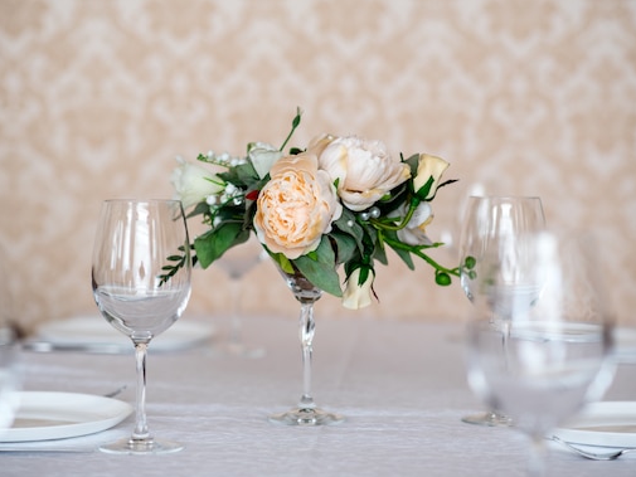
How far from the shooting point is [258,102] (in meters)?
2.93

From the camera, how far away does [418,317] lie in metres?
2.96

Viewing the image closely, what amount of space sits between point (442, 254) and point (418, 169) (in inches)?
21.8

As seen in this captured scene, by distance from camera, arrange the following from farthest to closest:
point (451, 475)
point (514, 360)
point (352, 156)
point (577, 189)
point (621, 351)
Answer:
point (577, 189) → point (621, 351) → point (352, 156) → point (451, 475) → point (514, 360)

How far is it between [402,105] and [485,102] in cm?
23

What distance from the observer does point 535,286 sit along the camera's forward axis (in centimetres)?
76

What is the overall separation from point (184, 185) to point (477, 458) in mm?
489

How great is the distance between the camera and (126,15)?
118 inches

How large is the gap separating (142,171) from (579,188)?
1.26m

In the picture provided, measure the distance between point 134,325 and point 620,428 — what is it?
0.55 meters

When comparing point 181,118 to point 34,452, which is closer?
point 34,452

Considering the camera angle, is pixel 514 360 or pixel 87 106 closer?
pixel 514 360

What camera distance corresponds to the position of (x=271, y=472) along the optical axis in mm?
960

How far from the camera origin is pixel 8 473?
0.94 meters

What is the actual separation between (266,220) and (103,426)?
286 mm

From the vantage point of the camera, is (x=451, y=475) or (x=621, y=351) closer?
(x=451, y=475)

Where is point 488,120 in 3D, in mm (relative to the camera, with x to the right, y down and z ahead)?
(479, -333, 2861)

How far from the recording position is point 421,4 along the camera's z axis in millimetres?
2880

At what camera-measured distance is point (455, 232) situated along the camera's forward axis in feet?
6.71

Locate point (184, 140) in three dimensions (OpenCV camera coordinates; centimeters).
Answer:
(-39, -29, 297)

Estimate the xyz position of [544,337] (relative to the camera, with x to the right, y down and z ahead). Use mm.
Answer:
(167, 73, 749)

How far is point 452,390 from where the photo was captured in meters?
1.44

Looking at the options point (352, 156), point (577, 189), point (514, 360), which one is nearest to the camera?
point (514, 360)
